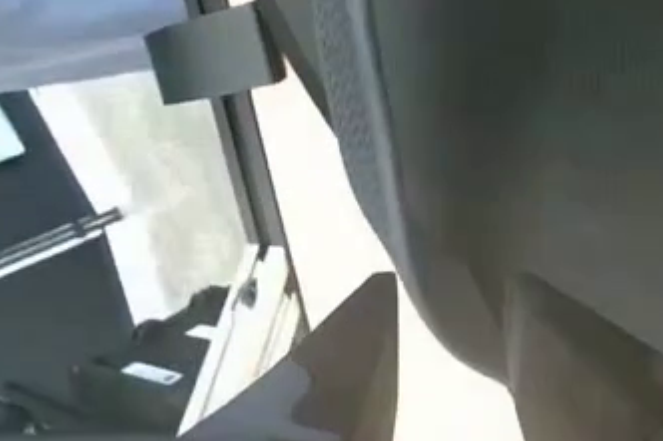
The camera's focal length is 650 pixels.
Q: how far sideways is the black slide at x=604, y=118 from the tool tip
Answer in mm.
A: 33 mm right
Q: Tell me the distance from the viewpoint to the black slide at x=604, y=118. Answer in mm.
A: Around 137 mm
Q: Up or down in the image to point at the black slide at x=604, y=118?
A: Up
